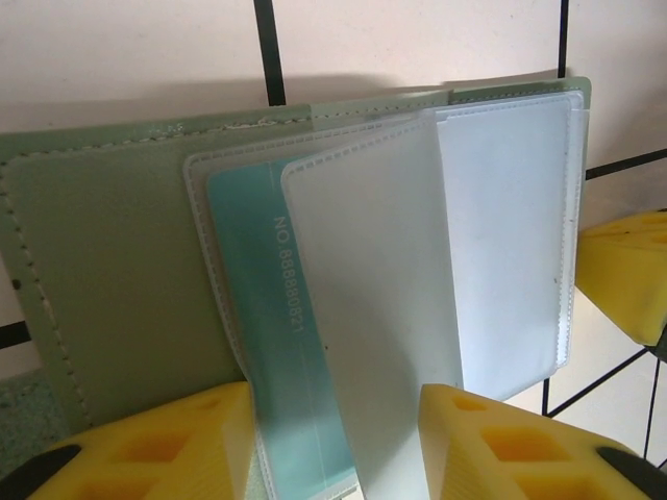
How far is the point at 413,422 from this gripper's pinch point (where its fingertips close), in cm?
2.3

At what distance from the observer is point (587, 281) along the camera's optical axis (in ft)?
0.495

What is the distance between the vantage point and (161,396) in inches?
3.28

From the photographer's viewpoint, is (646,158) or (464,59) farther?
(646,158)

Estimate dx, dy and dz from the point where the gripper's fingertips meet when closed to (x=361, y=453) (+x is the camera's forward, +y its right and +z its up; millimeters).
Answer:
(6, 6, -15)

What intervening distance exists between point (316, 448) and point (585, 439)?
0.057m

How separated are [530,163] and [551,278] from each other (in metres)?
0.046

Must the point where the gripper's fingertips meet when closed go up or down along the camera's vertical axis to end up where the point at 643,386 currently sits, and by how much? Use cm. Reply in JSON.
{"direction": "down", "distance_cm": 3.7}

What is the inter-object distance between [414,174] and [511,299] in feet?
0.208

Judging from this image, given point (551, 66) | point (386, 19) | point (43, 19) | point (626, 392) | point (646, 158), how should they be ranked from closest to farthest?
point (43, 19) → point (386, 19) → point (551, 66) → point (646, 158) → point (626, 392)

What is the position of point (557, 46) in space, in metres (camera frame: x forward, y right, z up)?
(0.127, 0.070, 0.064)

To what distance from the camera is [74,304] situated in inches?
2.86

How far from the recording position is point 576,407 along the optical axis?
18.3cm

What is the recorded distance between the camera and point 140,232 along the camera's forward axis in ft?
0.244

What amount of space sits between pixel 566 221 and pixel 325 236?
95 millimetres

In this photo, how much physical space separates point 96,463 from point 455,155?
0.097 metres

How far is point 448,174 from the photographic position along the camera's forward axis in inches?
4.10

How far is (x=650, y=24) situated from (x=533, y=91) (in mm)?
73

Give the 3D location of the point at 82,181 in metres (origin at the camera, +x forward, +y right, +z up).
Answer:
(0.069, -0.042, 0.012)

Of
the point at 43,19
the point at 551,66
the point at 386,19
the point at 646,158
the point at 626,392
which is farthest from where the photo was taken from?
the point at 626,392

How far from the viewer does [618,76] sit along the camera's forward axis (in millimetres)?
146

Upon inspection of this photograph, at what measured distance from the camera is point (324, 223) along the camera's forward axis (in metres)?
0.084

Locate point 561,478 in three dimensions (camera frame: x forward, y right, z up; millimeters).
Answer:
(58, 33, -32)

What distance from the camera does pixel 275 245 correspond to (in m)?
0.081

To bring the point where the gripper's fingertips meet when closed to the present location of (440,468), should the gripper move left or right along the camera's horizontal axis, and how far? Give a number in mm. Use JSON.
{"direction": "right", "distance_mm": 20}

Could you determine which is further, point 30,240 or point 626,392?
point 626,392

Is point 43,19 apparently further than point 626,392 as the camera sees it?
No
